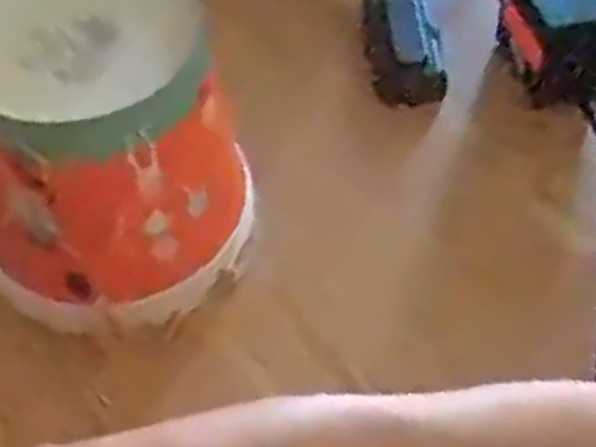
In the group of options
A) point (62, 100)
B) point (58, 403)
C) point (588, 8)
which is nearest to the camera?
point (62, 100)

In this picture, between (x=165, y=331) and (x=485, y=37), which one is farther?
(x=485, y=37)

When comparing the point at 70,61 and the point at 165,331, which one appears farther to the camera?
the point at 165,331

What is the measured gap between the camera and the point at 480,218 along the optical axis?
0.69 m

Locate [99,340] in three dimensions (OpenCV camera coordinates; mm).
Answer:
(-112, 66, 608)

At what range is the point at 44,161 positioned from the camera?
0.52 m

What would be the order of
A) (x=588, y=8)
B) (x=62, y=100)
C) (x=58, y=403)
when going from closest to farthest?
1. (x=62, y=100)
2. (x=58, y=403)
3. (x=588, y=8)

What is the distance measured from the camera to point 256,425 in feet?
1.26

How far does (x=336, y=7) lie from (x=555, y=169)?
9.08 inches

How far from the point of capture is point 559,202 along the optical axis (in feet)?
2.23

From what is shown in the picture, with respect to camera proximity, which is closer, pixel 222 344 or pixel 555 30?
pixel 222 344

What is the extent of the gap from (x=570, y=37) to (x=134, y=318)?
0.34m

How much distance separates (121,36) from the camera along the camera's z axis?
554 millimetres

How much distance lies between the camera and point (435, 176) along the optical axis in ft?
2.33

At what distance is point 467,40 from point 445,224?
14.2cm

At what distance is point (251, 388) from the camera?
60.8 cm

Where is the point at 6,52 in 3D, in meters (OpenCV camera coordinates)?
(-0.147, -0.086, 0.532)

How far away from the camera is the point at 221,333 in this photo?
61.4cm

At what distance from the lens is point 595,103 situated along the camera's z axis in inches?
27.83

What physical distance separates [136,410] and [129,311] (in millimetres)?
56

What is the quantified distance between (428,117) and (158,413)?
11.13 inches

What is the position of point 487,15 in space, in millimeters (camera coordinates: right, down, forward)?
(137, -150, 750)

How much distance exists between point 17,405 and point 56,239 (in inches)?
3.99
